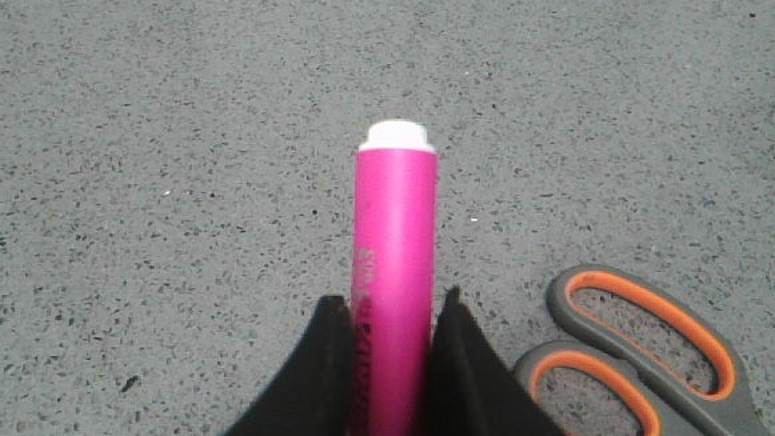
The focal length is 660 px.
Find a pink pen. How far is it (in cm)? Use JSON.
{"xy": [396, 162], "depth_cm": 10.8}
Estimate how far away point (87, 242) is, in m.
0.269
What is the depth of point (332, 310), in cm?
10.7
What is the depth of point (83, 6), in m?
0.372
